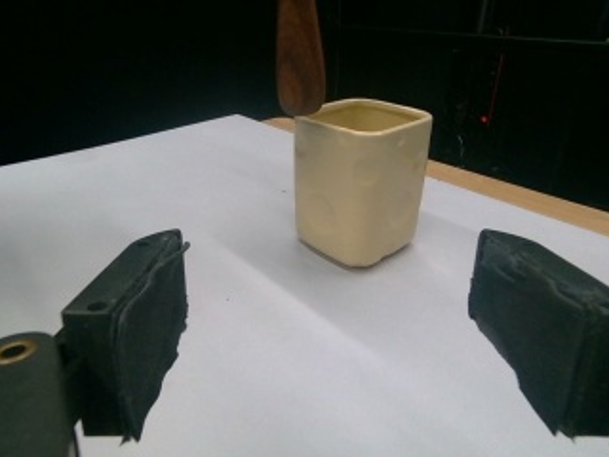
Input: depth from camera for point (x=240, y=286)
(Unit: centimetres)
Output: About 30.4 centimetres
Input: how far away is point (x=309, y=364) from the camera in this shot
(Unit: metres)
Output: About 0.241 metres
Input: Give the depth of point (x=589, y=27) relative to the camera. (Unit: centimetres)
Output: About 129.2 centimetres
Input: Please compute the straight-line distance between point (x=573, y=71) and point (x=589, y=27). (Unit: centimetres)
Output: About 16.2 centimetres
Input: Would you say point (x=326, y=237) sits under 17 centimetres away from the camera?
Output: No
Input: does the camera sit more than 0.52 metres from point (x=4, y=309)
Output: No
